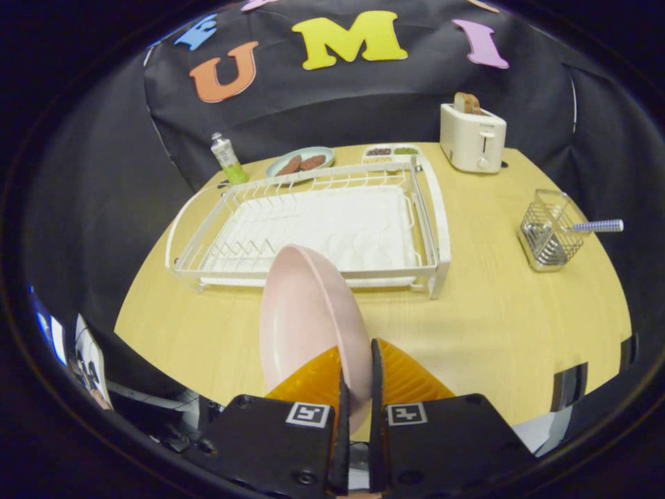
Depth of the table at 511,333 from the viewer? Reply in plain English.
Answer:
Somewhere near 18.0 cm.
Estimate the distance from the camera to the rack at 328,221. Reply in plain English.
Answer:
The depth is 38.2 cm.
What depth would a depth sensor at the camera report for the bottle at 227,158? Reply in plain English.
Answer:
Looks like 51.8 cm.
